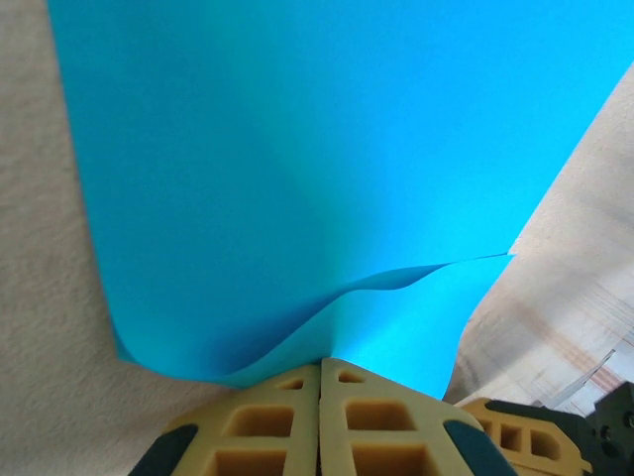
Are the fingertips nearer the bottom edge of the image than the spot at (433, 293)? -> yes
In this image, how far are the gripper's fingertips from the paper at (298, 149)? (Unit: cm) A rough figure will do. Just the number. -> 6
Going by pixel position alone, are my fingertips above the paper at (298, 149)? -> no
